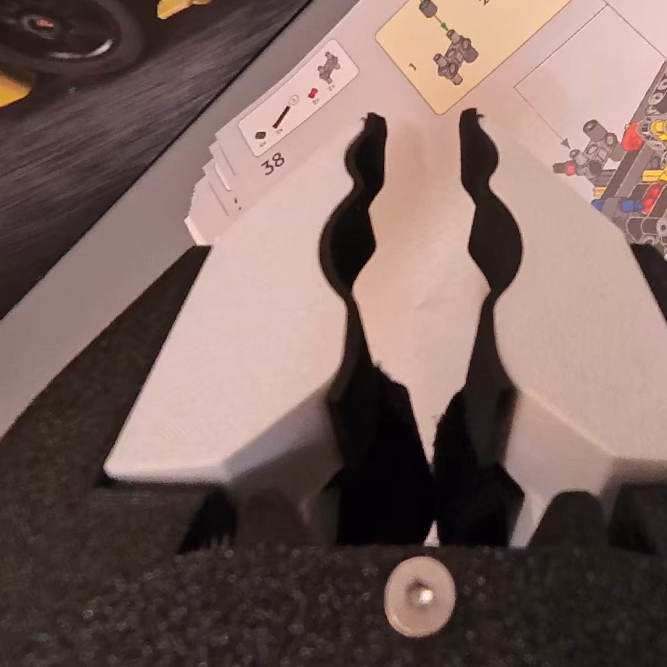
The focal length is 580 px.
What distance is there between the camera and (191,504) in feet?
0.228

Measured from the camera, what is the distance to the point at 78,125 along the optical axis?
8.67 inches

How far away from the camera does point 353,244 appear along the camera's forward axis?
10.2 cm

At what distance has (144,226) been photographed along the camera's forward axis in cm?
25.2

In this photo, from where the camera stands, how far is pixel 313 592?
5.8 centimetres

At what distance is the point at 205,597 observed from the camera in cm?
5.9

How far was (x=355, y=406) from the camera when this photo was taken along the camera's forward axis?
0.246 feet

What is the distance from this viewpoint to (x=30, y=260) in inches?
10.17
